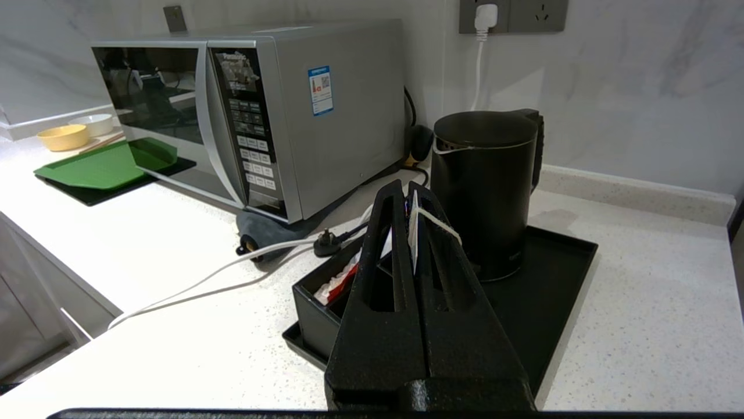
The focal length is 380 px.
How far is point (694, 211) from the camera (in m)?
0.557
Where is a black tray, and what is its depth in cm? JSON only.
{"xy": [530, 297], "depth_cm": 44.0}
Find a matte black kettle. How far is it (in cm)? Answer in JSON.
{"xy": [486, 160], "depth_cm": 39.9}
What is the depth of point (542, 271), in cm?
47.9
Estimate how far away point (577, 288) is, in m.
0.441
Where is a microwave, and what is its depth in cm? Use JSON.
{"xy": [272, 99], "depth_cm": 48.1}
